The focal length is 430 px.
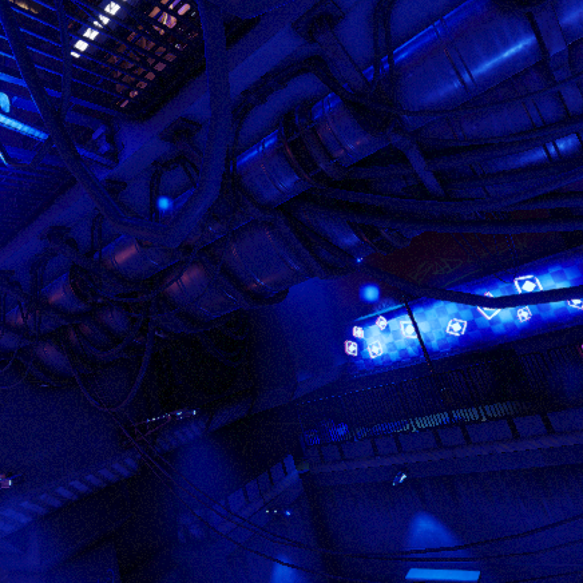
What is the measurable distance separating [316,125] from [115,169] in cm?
259

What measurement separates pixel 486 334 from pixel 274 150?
1914 cm

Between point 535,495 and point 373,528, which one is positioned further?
point 373,528

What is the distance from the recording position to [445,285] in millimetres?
22877

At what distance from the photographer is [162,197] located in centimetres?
656

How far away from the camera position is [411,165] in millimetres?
5066

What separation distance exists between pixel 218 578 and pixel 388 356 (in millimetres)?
13393

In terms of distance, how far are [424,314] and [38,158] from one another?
22.4 m

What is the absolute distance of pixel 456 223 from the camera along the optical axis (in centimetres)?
497

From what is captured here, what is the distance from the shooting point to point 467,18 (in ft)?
12.8

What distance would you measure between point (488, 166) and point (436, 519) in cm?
1522

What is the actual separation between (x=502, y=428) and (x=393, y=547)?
631cm

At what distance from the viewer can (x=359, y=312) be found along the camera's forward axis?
25.5 meters

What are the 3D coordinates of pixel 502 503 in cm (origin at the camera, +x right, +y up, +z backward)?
(674, -674, -1558)

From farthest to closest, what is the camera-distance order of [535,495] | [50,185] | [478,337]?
[478,337] → [535,495] → [50,185]

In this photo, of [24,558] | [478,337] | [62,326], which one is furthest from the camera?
[478,337]

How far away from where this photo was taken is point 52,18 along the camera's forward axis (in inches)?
1469

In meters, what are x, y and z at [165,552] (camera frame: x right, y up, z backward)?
(-4.30, -8.60, -15.08)

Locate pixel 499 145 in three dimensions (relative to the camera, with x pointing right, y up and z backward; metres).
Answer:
(2.17, 1.57, -4.58)

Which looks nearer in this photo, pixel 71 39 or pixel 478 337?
pixel 478 337

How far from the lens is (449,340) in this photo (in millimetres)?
22291

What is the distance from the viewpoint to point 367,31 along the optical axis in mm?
4282

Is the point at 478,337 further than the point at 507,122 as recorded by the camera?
Yes
